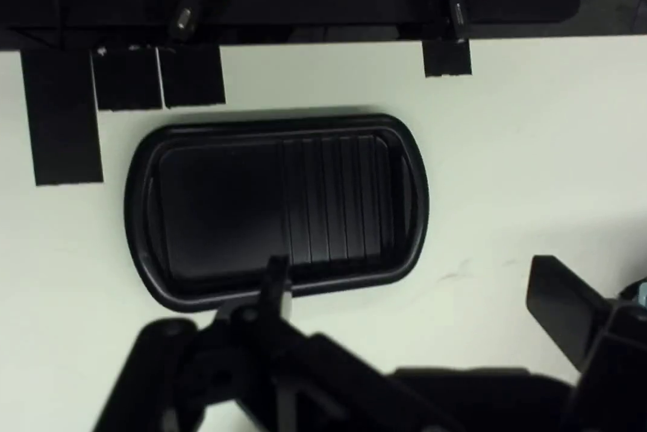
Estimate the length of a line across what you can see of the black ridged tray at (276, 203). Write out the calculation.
True span ≈ 26.8 cm
Edge pixels: (125, 221), (428, 201)
Span in pixels = sqrt((428 - 125)^2 + (221 - 201)^2) = 304 px
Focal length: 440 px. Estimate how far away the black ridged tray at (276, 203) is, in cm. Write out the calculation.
Distance = focal length * true span / span in pixels = 440 * 26.8 / 304 = 38.8 cm
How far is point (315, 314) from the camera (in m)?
0.43
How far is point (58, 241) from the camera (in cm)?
37.0
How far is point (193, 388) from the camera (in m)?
0.11
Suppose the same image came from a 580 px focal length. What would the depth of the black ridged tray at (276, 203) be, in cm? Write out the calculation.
Distance = focal length * true span / span in pixels = 580 * 26.8 / 304 = 51.1 cm
